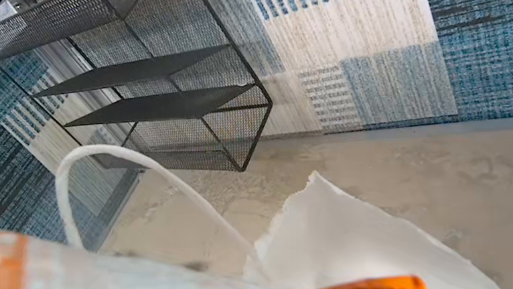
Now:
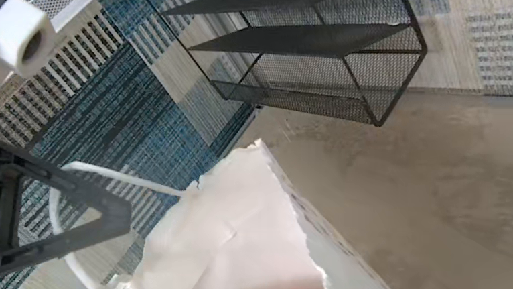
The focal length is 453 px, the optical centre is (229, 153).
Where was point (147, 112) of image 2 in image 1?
[29, 193]
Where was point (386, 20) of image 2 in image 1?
[237, 82]
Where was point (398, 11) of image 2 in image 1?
[244, 73]
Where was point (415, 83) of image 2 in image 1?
[269, 131]
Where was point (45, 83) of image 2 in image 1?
out of view
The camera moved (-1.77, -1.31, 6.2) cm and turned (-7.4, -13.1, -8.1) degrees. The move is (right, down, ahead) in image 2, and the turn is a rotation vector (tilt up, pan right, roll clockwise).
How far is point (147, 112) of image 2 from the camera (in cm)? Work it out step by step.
Same point in image 1: (29, 193)
Lens distortion: small
With the camera's turn undone = (29, 193) rotated by (7.4, 13.1, 8.1) degrees = (144, 114)
Shift in x = 144 − 147 = -3 px, too small to triangulate
Estimated depth ≈ 81.4 cm
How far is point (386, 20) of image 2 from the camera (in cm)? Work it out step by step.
Same point in image 1: (237, 82)
Lens distortion: small, but non-square pixels can throw off triangulation
Estimated depth ≈ 56.9 cm
